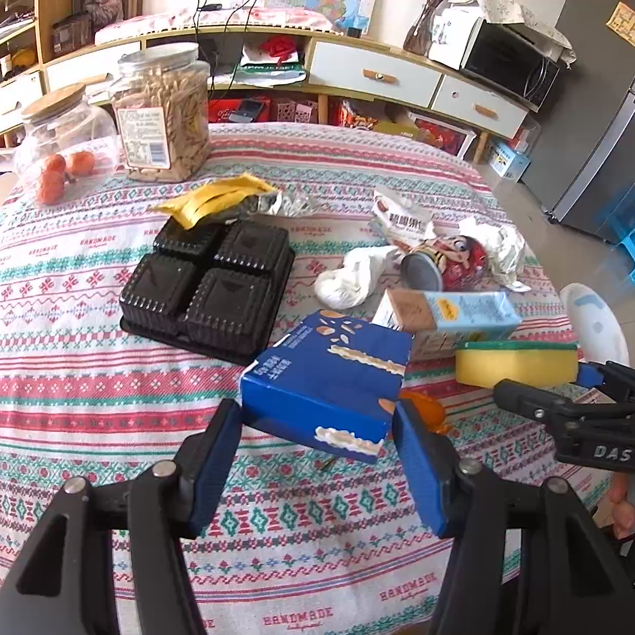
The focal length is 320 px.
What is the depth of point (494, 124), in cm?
99.7
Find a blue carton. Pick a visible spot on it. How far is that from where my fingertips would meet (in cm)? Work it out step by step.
Where the fingertips would meet: pixel (315, 409), depth ≈ 13.1 cm
Blue carton: pixel (327, 386), depth ≈ 11.2 cm
Forward = object depth - fingertip depth = 11.2 - 13.1 = -1.9 cm
Right of the fingertips ≈ 0.5 cm
Down from the fingertips ≈ -1.3 cm
Total distance = sqrt(forward^2 + right^2 + down^2) = sqrt((-1.9)^2 + 0.5^2 + (-1.3)^2) = 2.4 cm
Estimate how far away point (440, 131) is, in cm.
107.9
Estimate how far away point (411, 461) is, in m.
0.09
